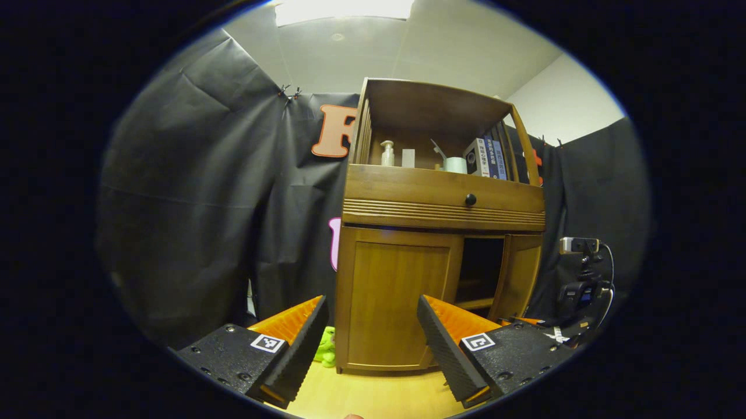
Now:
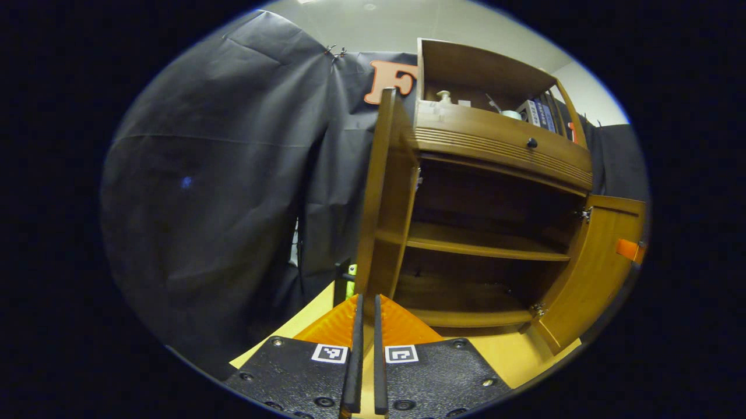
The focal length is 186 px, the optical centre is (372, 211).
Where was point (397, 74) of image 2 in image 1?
[346, 121]
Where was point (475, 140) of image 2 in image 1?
[406, 207]
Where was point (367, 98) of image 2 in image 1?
[315, 149]
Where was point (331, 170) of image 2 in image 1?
[278, 229]
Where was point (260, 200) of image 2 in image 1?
[211, 260]
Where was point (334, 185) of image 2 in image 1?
[282, 245]
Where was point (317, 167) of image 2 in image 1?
[264, 226]
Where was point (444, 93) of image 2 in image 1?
[387, 143]
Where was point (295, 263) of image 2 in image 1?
[253, 313]
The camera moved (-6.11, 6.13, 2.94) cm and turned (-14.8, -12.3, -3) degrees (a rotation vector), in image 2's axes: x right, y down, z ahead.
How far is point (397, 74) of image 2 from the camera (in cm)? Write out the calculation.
Same point in image 1: (346, 121)
Lens distortion: too large to triangulate
Depth: about 65.9 cm
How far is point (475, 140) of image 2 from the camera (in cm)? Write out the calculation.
Same point in image 1: (406, 207)
Lens distortion: too large to triangulate
Depth: about 31.2 cm
